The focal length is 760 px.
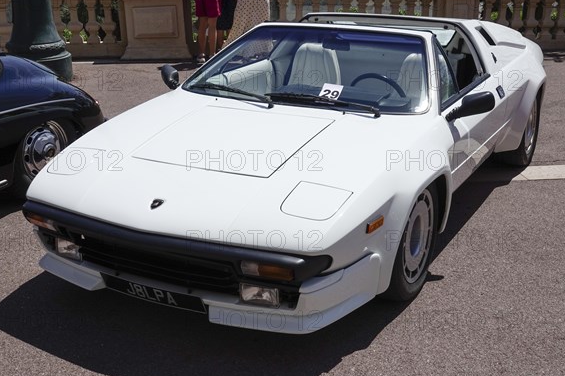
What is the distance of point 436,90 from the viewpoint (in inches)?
181

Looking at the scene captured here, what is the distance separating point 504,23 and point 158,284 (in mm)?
10800

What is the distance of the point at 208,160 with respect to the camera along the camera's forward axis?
391 cm

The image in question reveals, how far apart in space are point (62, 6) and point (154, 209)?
9.42 meters

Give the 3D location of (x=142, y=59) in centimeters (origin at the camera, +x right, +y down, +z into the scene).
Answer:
(-215, -198, 1166)

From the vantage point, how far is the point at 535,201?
580cm

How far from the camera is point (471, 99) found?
449cm

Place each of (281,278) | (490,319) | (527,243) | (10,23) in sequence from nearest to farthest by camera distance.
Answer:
(281,278) → (490,319) → (527,243) → (10,23)

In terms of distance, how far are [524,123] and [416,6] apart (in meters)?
7.56

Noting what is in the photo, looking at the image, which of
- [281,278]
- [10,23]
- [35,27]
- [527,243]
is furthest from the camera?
[10,23]

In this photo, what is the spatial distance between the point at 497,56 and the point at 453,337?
9.59 ft

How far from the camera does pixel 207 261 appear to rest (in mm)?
3397

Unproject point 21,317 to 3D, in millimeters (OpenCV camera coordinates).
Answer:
(-1382, 686, 4014)

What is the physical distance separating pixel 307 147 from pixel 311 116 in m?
0.44

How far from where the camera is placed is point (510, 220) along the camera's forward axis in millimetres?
5426

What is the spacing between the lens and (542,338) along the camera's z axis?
3829mm

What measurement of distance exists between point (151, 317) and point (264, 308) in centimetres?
84

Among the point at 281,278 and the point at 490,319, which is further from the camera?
the point at 490,319

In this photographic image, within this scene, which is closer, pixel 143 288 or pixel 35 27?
pixel 143 288

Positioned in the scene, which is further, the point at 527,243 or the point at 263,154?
the point at 527,243

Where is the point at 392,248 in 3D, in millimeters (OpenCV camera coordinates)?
(542, 298, 3729)

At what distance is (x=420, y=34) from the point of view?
4854 millimetres

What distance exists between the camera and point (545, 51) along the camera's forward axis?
42.0 ft
